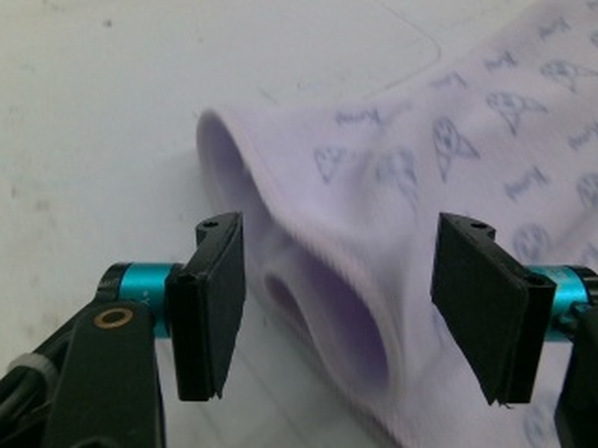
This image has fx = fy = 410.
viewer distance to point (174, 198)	7.1 in.
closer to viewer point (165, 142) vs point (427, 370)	Point (427, 370).
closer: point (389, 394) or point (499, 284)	Point (499, 284).
